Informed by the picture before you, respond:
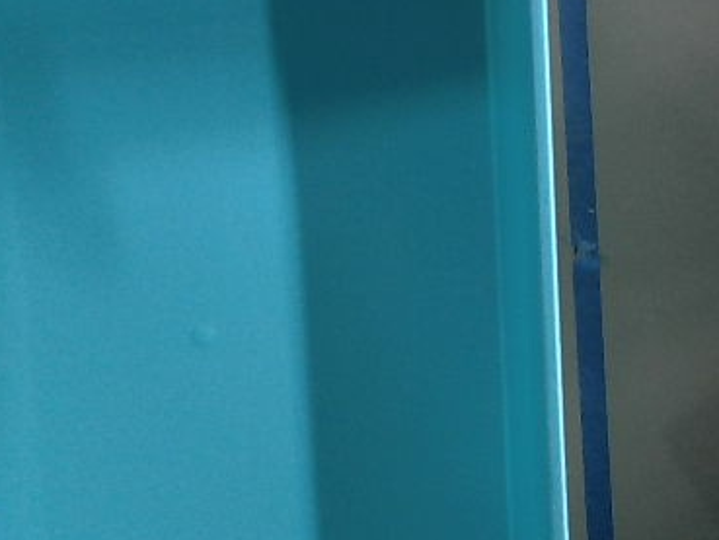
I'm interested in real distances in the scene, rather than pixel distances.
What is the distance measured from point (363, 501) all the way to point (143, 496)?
82 millimetres

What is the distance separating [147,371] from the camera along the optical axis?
0.34 m

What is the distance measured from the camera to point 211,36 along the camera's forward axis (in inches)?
12.92

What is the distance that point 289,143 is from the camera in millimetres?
330

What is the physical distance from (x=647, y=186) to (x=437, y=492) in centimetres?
13.7

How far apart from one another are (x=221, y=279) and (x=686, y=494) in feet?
0.62

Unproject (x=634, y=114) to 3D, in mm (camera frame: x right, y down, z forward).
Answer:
(98, -56, 316)

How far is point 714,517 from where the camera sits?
0.33 meters

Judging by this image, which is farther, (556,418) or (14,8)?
(14,8)

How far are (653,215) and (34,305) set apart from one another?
22.9 cm

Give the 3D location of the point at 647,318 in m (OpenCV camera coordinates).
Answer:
(0.105, 0.018, 0.323)

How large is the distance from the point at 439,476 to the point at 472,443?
0.69 inches

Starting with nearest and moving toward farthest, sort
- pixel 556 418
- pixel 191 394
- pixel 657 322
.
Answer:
pixel 556 418
pixel 657 322
pixel 191 394

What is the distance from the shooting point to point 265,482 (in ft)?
1.13

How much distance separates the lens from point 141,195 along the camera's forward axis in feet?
1.11

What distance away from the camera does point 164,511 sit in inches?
13.79

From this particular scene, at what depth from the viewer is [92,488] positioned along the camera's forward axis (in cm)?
35.2

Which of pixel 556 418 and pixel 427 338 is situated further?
pixel 427 338

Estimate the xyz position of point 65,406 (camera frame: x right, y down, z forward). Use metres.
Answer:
(-0.109, 0.051, 0.350)

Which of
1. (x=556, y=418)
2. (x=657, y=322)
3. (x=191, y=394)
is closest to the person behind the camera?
(x=556, y=418)

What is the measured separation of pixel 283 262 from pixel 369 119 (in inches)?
2.38

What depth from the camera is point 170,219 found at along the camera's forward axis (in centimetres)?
33.7

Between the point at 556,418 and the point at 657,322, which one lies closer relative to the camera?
the point at 556,418
